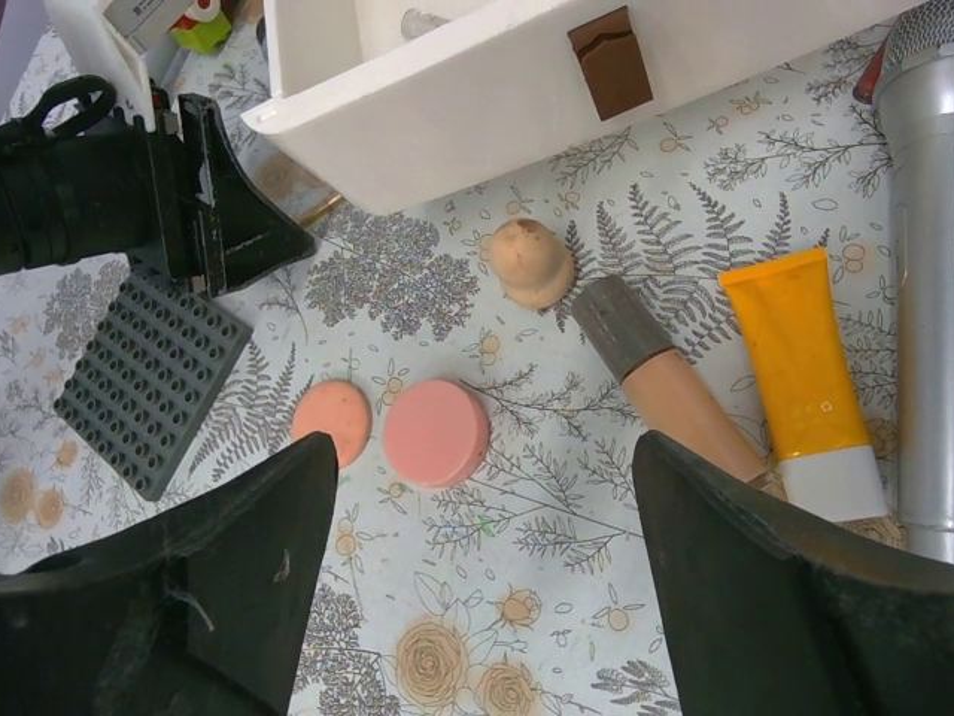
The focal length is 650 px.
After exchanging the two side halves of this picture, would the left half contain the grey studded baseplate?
no
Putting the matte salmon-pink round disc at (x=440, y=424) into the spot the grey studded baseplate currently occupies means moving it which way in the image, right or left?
left
